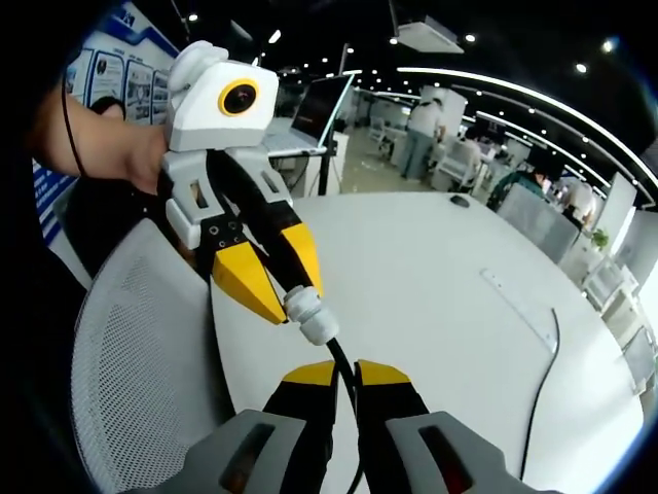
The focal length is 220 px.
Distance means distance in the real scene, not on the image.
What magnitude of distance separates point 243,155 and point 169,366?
23.7 centimetres

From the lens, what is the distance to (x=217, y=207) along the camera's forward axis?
4.28 inches

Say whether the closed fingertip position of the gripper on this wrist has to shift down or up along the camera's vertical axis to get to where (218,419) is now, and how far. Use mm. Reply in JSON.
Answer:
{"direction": "down", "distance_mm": 135}

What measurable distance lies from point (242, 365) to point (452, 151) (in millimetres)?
3284

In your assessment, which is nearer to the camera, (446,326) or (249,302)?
(249,302)

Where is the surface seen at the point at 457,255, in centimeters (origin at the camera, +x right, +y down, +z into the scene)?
(31.3, -0.1, 51.5)

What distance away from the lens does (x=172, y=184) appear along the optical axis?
9.5cm

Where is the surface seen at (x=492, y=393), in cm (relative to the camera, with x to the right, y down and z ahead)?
(24.6, 21.9, 22.7)

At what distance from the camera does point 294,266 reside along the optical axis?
124mm

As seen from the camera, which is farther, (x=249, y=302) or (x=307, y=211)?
(x=307, y=211)

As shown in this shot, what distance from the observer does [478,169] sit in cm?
261.0

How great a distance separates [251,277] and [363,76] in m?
6.412

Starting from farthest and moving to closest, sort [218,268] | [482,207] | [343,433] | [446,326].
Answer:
[482,207] > [446,326] > [343,433] > [218,268]

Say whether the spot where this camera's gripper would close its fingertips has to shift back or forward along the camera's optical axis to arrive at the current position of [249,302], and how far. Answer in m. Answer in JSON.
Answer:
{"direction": "back", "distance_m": 0.020}

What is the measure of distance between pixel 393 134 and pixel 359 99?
1717mm

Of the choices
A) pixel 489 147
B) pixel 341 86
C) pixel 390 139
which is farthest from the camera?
pixel 390 139

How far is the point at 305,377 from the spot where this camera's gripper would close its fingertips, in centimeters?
4.7

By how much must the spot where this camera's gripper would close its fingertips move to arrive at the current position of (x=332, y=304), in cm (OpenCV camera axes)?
(-1.4, 1.6, 21.9)

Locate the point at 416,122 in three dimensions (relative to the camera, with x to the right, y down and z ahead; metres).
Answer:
(1.316, -2.236, 2.988)

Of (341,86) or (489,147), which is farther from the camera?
(489,147)

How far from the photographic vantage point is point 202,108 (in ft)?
0.280

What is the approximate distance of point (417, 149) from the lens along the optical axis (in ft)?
10.358

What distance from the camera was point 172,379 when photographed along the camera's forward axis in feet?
0.526

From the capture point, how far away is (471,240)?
60.1cm

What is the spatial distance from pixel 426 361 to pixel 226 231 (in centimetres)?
30.8

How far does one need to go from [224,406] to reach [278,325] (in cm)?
14.3

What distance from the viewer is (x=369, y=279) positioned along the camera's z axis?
0.401m
